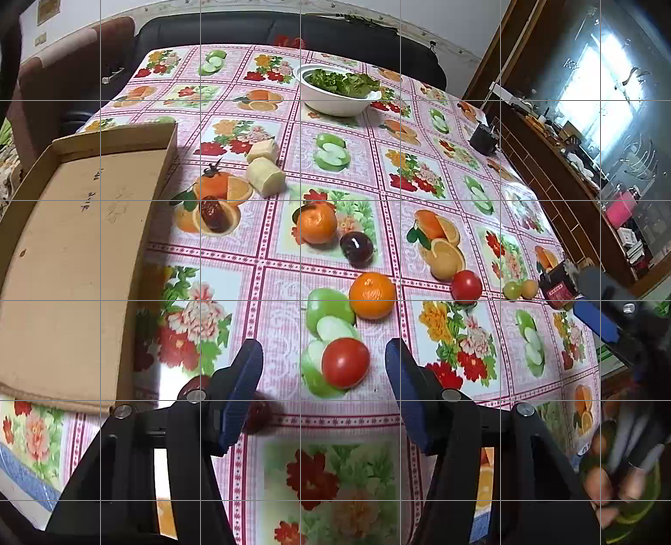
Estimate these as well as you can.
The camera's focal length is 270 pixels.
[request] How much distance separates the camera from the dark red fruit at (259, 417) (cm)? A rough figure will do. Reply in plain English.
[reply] I'd estimate 14cm.
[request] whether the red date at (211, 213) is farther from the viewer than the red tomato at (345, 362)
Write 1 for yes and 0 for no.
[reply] 1
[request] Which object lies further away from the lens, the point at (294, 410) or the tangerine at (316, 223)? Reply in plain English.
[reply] The tangerine at (316, 223) lies farther out.
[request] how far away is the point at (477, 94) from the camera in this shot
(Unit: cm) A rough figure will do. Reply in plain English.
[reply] The point at (477, 94) sits about 122cm away.
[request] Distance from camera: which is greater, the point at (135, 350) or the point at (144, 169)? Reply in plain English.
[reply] That would be the point at (144, 169).
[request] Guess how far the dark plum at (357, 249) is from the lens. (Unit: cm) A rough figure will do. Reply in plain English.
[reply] That's 23cm.
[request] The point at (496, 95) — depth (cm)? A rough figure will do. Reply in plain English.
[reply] I'd say 101cm.
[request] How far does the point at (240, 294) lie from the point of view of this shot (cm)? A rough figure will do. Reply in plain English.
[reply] 19cm from the camera.
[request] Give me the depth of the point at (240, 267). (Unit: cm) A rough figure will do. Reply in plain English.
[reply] The camera is 21cm from the point at (240, 267).
